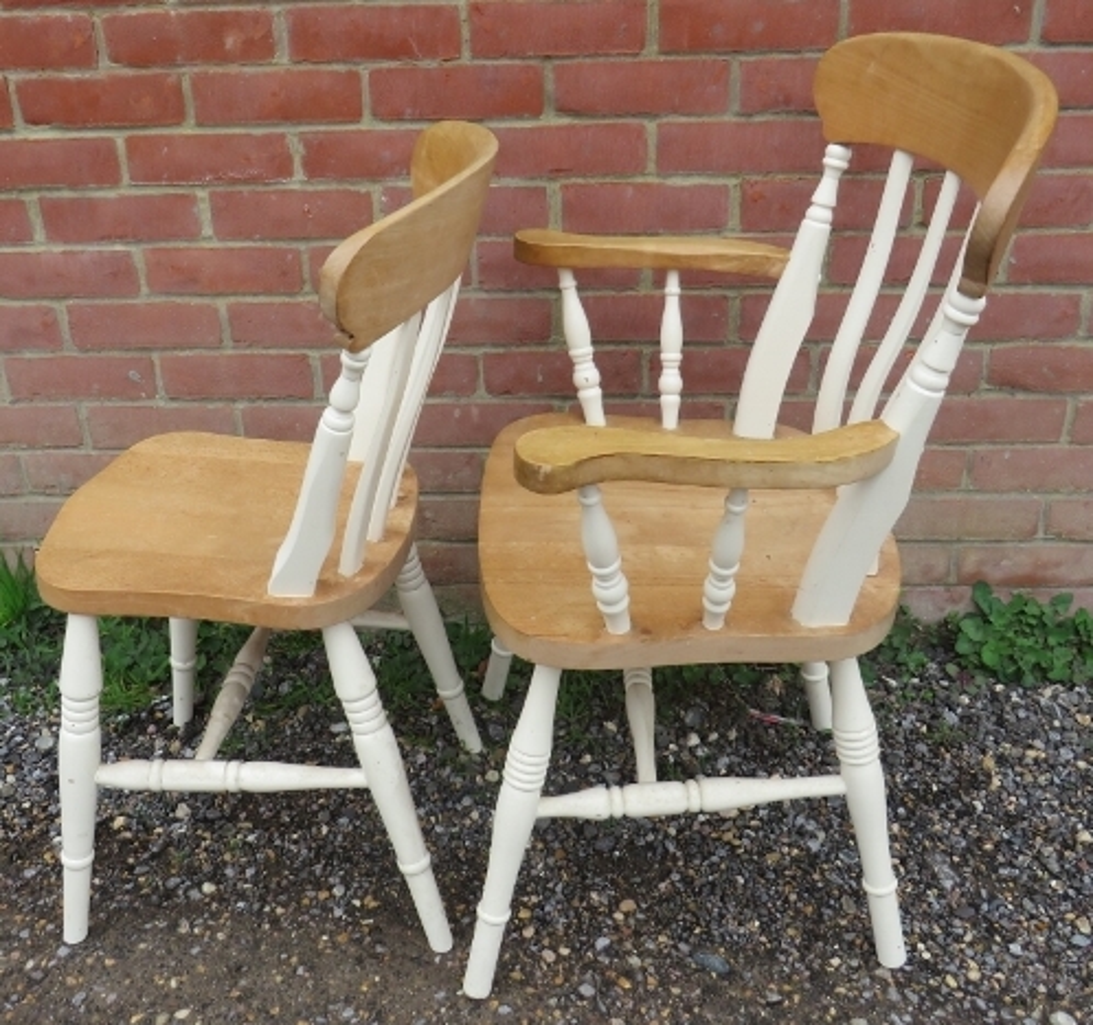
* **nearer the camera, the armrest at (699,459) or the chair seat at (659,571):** The armrest.
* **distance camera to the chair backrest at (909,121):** 2.03 metres.
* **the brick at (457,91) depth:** 2.30 metres.
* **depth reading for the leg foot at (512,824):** 1.97 metres.
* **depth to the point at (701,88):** 2.28 metres.
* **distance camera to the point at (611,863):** 2.27 metres.
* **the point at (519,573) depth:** 1.99 metres.
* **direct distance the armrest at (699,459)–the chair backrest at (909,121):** 0.60 metres.
